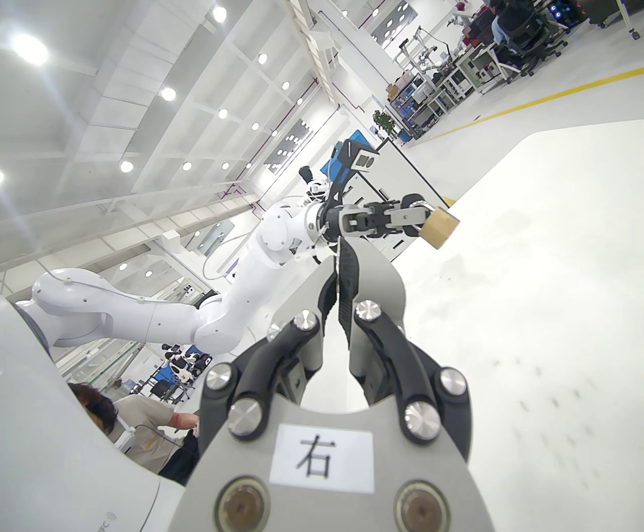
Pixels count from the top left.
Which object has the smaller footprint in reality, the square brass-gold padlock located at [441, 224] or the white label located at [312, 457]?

white label

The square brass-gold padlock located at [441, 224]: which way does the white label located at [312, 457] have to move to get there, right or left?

right

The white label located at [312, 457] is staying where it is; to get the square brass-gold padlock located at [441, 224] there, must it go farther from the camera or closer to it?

closer

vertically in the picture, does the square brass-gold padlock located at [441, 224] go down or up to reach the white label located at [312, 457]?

down

